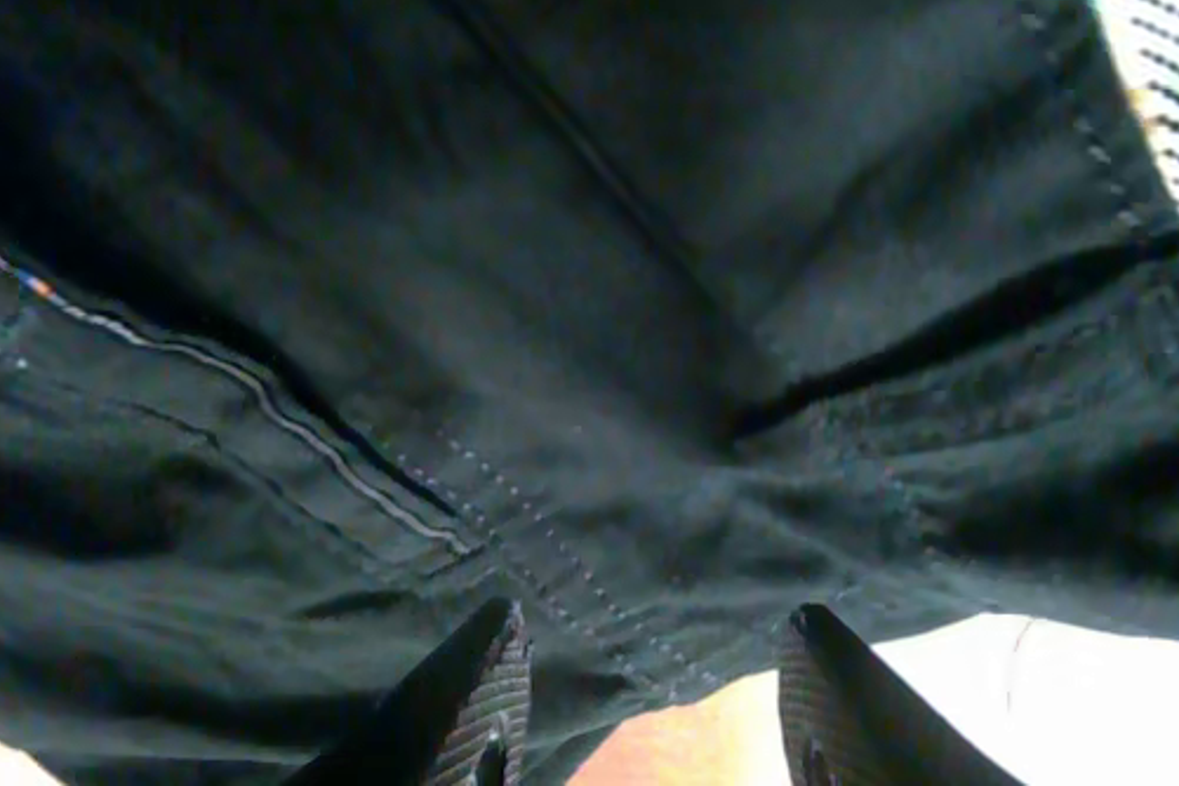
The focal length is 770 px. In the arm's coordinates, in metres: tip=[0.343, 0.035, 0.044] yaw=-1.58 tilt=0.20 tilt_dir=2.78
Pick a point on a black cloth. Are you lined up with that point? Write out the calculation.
Black cloth: at (608, 281)
Going straight down, the gripper lands at: (674, 380)
Offset right in the image ≈ -0.011 m
Offset up in the image ≈ 0.019 m
Image right, in the arm's axes = (cos(yaw), sin(yaw)) = (cos(-1.58), sin(-1.58)) = (-0.009, -1.000)
Image up, in the arm's axes = (-sin(yaw), cos(yaw)) = (1.000, -0.009)
Move = offset right × image right + offset up × image up = -0.011 × (-0.009, -1.000) + 0.019 × (1.000, -0.009) = (0.019, 0.011) m
Target = tip + move = (0.343, 0.035) + (0.019, 0.011) = (0.362, 0.046) m
Distance to move = √(0.019² + 0.011²) = 0.022 m
Lined up (within 0.02 m)? 0.022 ≥ 0.02, so no
